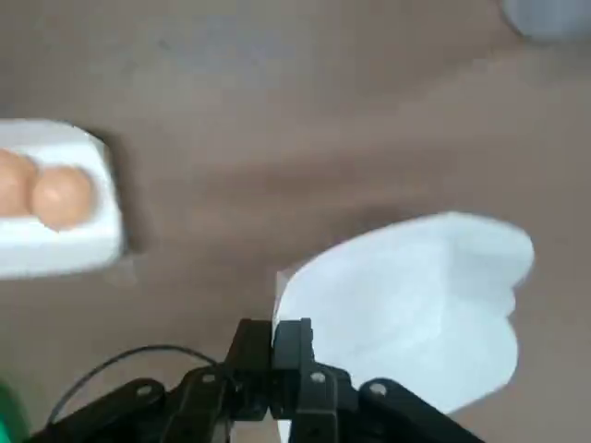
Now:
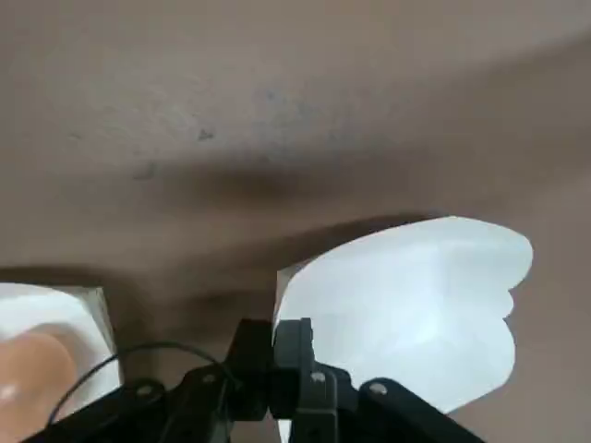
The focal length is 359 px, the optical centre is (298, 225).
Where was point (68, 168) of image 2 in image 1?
[80, 63]
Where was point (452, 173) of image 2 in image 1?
[334, 70]
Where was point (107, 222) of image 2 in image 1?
[104, 100]
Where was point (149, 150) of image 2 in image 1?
[127, 53]
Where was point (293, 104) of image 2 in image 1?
[216, 21]
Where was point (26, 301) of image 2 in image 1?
[58, 146]
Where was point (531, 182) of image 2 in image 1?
[398, 79]
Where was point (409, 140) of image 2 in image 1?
[300, 46]
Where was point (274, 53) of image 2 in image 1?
out of view
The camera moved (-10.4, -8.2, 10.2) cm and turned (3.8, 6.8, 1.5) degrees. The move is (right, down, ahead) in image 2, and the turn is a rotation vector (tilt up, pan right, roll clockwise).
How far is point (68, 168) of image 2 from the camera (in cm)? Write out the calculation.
Same point in image 1: (80, 63)
Lens distortion: small
With the camera's turn undone = (80, 63) rotated by (-3.8, -6.8, -1.5) degrees = (20, 85)
Disparity in y = 85 - 168 = -83 px
Pixels from centre = 85 - 225 = -140 px
Depth = (focal length · move down - pixels from centre · move ahead) / disparity = (359 · (-8.2) - (-140) · 10.2) / (-83) = (-2943.8 - (-1428)) / (-83) = -1515.8 / (-83) = 18.3 cm
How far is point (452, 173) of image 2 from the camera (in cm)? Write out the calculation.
Same point in image 1: (334, 70)
Lens distortion: small
With the camera's turn undone = (334, 70) rotated by (-3.8, -6.8, -1.5) degrees = (287, 98)
Disparity in x = 287 - 452 = -165 px
Pixels from centre = 287 - 298 = -11 px
Depth = (focal length · move right - pixels from centre · move ahead) / disparity = (359 · (-10.4) - (-11) · 10.2) / (-165) = (-3733.6 - (-112.2)) / (-165) = -3621.4 / (-165) = 21.9 cm
